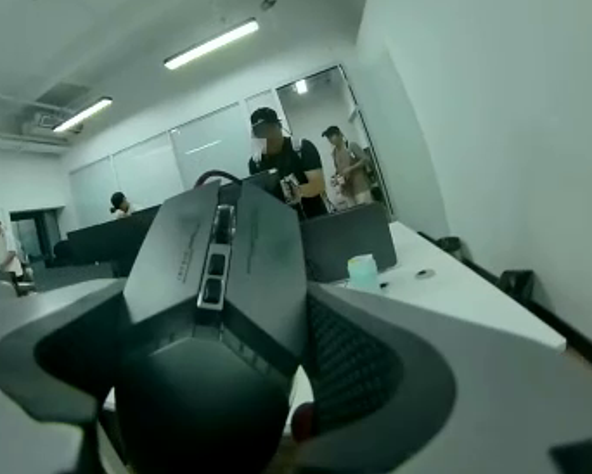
Query: From the camera's viewpoint, is point <355, 165> closer in than the mouse located at <215, 327>?
Result: No.
Query: Tell me how far into the scene point <440, 92> sits, measured from the camera. Roughly is fine. Spell it out.
Result: One hundred sixty-three centimetres.
Query: What's the straight distance from the mouse located at <215, 327> over to point <260, 49>? Roughly is fine. Spell it out.
Result: Three hundred sixty-two centimetres.
